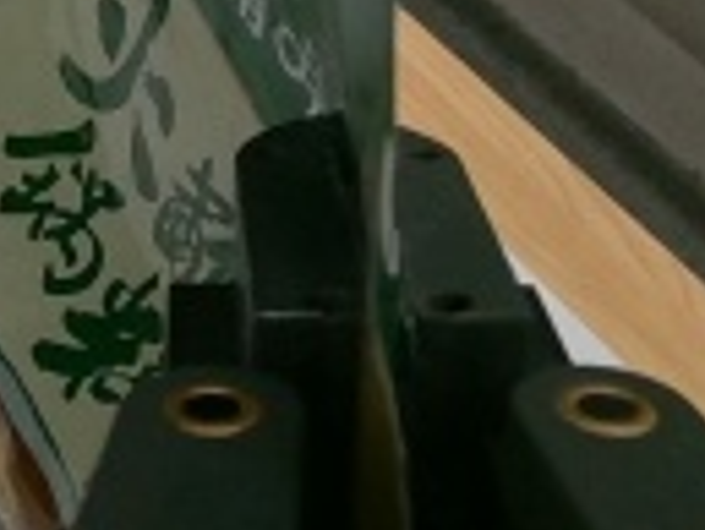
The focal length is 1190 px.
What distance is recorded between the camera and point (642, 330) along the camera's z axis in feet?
1.646

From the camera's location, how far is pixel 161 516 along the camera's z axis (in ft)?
0.205

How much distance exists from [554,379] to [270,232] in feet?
0.079

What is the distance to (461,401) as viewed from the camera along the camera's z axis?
0.264 feet

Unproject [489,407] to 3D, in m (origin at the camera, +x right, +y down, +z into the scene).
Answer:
(0.009, 0.009, 0.081)

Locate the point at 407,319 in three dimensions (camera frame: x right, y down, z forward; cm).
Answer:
(0.3, 0.3, 8.1)

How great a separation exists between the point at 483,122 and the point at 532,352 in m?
0.465

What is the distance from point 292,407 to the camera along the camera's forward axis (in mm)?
72

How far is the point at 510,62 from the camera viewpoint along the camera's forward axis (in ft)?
5.029

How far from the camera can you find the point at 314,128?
0.315ft

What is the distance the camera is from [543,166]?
53.5 cm

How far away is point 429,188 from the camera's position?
0.097 metres

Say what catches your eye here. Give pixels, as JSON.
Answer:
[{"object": "pouch", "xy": [144, 35]}]
